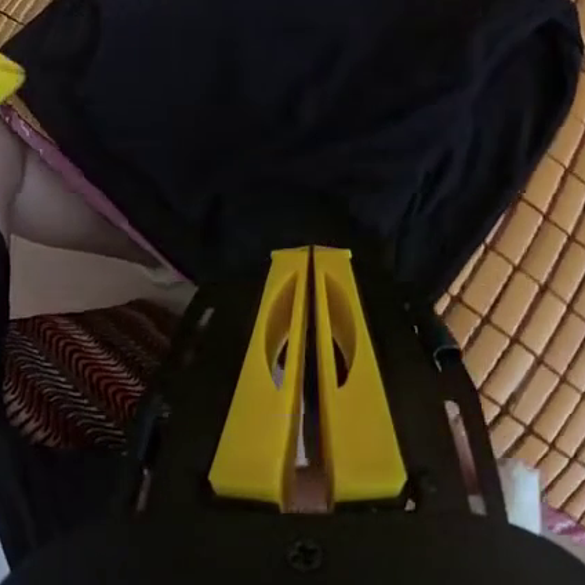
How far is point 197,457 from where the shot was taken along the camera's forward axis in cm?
6.6

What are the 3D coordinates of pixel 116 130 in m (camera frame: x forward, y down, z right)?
(0.267, -0.123, -0.140)

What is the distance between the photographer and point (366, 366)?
8.0cm

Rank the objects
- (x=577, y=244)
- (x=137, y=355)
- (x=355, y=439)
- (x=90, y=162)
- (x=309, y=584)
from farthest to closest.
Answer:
(x=137, y=355)
(x=90, y=162)
(x=577, y=244)
(x=355, y=439)
(x=309, y=584)

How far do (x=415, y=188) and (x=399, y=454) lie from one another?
191mm

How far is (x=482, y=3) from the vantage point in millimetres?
208

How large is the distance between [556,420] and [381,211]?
0.605 feet

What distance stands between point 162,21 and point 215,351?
295mm

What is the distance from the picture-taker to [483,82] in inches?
8.35

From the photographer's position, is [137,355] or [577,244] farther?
[137,355]

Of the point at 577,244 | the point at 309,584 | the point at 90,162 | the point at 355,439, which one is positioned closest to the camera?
the point at 309,584

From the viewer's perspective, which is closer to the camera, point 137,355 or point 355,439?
point 355,439

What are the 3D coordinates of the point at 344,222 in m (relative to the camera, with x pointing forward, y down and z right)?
(0.227, -0.041, 0.031)

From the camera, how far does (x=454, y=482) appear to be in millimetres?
59

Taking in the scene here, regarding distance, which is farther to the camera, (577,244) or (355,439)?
(577,244)

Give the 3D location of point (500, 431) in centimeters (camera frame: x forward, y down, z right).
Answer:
(22.6, 9.4, 13.5)

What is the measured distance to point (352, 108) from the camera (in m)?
0.228

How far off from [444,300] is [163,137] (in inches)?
8.86

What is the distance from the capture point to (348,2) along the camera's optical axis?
224 mm

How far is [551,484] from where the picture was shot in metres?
0.220

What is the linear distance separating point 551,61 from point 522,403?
236mm

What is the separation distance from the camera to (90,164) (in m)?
0.276

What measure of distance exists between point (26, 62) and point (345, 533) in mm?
433
